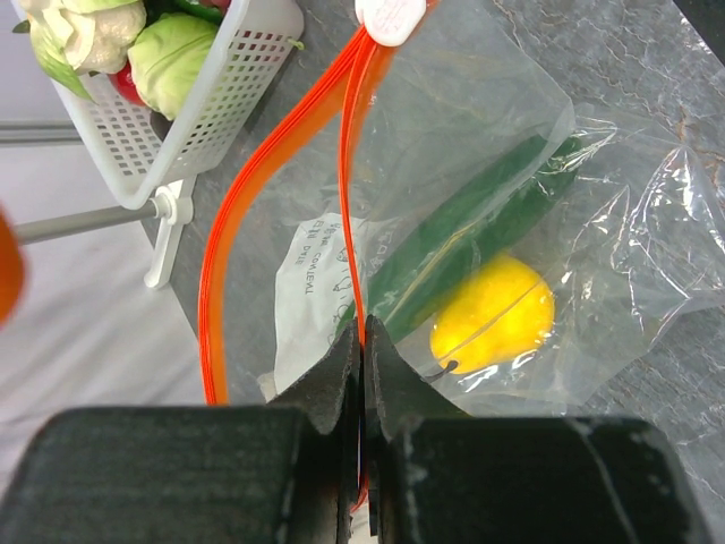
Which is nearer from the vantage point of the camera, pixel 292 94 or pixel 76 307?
pixel 292 94

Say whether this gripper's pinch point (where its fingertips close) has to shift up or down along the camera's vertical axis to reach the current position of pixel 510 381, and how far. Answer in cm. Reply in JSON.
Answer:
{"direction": "down", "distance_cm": 6.2}

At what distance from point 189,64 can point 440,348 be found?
30.9 cm

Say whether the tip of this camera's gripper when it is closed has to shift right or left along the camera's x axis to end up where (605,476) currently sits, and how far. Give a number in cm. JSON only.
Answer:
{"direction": "right", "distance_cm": 1.9}

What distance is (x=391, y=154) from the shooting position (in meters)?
0.367

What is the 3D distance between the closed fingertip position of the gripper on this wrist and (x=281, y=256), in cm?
36.8

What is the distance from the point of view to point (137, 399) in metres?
0.647

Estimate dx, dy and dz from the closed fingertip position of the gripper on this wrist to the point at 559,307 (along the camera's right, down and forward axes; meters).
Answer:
(0.131, 0.005, 0.152)

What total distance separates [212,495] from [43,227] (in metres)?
0.593

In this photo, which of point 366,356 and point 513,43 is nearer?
point 366,356

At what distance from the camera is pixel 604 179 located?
0.265 metres

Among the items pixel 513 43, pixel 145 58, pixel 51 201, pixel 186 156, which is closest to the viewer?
pixel 513 43

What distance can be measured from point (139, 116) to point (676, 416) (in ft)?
1.790

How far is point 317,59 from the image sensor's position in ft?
1.288

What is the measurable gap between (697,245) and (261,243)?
0.420 meters

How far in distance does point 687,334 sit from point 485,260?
0.409 feet

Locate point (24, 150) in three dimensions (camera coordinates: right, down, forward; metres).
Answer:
(-0.556, -0.199, 0.708)

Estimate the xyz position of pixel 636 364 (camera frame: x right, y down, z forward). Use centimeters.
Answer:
(17.0, 5.8, 28.0)

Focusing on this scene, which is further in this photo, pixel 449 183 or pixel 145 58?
pixel 145 58

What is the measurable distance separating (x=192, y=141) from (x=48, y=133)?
0.511 m

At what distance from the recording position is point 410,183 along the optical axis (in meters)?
0.360

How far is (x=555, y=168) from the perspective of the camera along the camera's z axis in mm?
274

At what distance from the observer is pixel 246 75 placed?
374 mm

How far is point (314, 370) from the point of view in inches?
3.97

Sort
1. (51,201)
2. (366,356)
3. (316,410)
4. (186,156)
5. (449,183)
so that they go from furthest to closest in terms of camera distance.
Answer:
(51,201), (186,156), (449,183), (366,356), (316,410)

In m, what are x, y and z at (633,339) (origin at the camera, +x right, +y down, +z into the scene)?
(0.167, 0.041, 0.277)

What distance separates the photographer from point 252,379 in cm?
62.8
